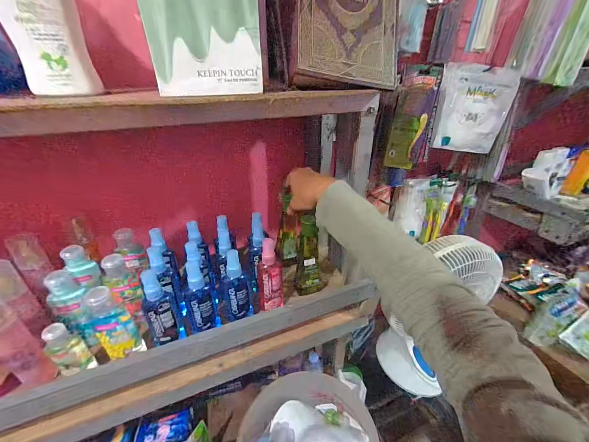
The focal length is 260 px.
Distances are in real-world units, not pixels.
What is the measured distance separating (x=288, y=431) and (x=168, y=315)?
389 millimetres

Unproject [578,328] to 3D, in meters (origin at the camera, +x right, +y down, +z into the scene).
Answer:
(0.878, 0.332, 0.803)

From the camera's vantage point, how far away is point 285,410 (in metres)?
0.586

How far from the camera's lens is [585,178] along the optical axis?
841mm

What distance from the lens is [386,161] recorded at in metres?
0.609

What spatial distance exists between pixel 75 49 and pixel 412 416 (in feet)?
3.973

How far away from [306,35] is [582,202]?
800 millimetres

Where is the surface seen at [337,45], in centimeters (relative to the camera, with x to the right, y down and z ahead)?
(5.4, -21.7, 32.0)

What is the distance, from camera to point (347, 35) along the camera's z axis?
32.3 centimetres

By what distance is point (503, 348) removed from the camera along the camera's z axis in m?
0.259

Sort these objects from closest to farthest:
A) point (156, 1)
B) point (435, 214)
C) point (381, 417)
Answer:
point (156, 1), point (435, 214), point (381, 417)

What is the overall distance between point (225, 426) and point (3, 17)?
2.828ft

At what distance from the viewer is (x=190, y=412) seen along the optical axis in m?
0.665

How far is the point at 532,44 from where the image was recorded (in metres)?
0.536

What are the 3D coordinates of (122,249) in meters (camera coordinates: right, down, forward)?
(-0.317, 0.052, 0.478)

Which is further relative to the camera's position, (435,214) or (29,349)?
(435,214)

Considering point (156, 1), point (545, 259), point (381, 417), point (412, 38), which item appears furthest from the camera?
point (545, 259)

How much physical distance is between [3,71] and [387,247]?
498 mm

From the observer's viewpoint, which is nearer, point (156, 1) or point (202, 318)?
point (156, 1)

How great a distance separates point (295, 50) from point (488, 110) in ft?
1.685

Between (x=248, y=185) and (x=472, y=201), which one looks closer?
(x=248, y=185)

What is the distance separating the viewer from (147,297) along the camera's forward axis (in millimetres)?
365

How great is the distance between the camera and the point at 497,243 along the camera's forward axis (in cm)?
110.5
